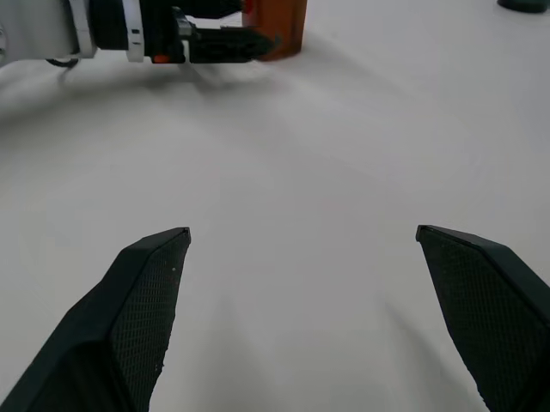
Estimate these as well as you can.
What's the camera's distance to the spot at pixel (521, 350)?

6.1 centimetres

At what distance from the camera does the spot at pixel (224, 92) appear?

30.5 centimetres

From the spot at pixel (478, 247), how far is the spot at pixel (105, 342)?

7.9 centimetres

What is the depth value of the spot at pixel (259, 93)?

30.5 centimetres

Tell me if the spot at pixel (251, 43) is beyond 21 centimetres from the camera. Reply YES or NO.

YES

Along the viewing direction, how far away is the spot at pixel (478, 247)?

7.7 centimetres

